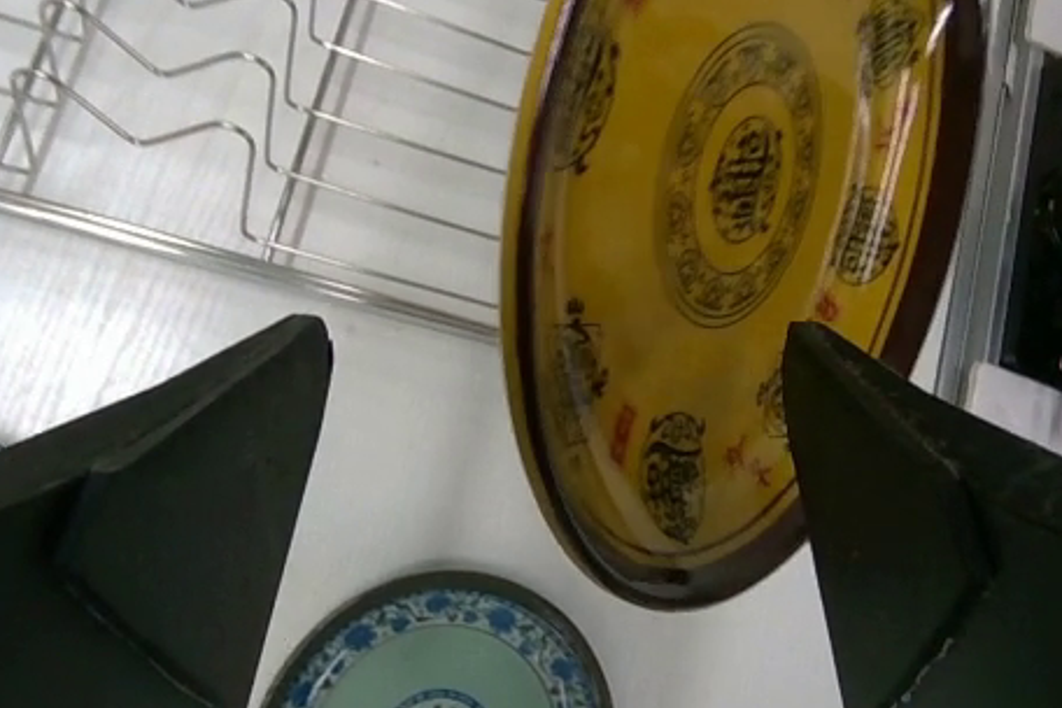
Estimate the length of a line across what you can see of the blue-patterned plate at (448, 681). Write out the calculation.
Physical size ~ 13.6 cm
Edges: (278, 680), (604, 680)
Size in the image = 604 - 278 = 326 px
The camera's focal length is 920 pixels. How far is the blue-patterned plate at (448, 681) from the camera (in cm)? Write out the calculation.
Distance from the camera = focal length * physical size / size in the image = 920 * 13.6 / 326 = 38.4 cm
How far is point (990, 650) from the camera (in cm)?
7.0
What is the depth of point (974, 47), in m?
0.201
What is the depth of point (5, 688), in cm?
7.0
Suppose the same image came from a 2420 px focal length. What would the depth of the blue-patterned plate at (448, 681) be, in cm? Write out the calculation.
Distance from the camera = focal length * physical size / size in the image = 2420 * 13.6 / 326 = 101.0 cm
